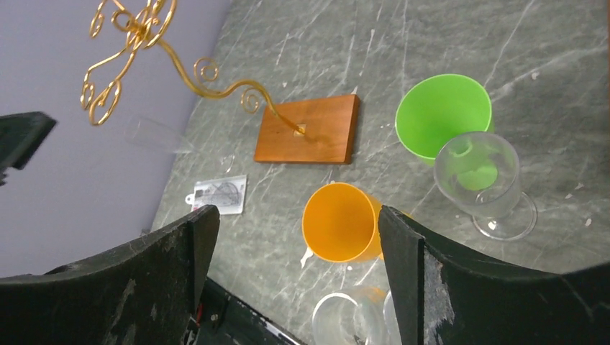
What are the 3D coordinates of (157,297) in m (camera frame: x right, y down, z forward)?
(-0.044, 0.036, 0.088)

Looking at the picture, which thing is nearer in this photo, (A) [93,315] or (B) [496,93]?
(A) [93,315]

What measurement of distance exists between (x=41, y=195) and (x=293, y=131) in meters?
0.561

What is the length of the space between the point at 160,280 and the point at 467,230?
0.389 meters

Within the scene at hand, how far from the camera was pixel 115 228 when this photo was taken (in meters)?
0.782

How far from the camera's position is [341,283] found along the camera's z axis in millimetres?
473

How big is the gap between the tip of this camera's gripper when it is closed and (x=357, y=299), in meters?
0.160

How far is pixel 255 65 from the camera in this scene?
738mm

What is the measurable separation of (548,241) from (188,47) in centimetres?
87.6

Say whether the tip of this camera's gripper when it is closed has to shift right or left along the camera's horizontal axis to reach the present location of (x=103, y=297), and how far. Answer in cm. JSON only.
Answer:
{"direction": "left", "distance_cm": 3.8}

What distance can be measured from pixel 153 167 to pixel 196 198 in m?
0.188

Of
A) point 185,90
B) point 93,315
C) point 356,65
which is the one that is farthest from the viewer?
point 185,90

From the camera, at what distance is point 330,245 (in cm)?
34.3

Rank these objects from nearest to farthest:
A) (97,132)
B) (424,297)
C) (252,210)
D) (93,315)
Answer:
(93,315) → (424,297) → (252,210) → (97,132)

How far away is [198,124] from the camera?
816 millimetres

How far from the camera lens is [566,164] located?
1.148 ft

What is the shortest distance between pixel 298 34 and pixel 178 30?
0.353 m

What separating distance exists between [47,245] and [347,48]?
76.7cm

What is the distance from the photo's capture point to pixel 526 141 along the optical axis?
0.379m

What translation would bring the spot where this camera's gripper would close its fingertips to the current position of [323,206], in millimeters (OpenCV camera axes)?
(20, 21, 201)

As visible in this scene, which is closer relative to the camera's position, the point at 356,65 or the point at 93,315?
the point at 93,315

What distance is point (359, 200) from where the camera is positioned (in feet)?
1.151

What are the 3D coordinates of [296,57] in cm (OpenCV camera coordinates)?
(-3.1, -24.1, 66.3)

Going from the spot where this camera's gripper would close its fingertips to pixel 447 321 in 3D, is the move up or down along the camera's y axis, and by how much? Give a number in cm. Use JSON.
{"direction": "down", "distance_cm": 1.7}

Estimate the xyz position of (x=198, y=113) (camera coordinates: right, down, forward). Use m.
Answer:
(-0.298, -0.154, 0.830)

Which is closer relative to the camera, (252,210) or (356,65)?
(356,65)

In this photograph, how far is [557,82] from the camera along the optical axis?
1.234 feet
